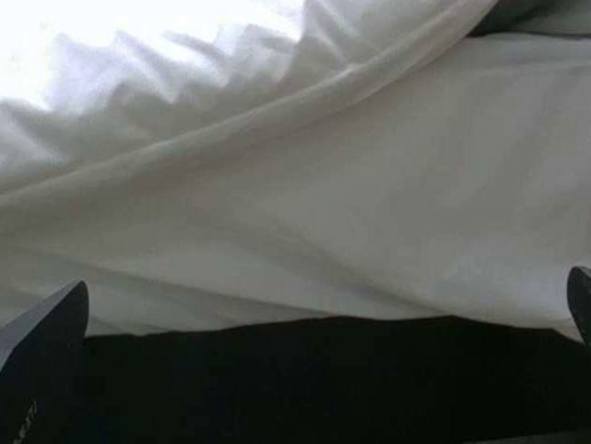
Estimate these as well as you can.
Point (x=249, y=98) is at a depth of 44 centimeters.
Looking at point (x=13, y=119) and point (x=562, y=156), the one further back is point (x=562, y=156).
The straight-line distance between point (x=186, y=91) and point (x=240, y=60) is 4 centimeters.
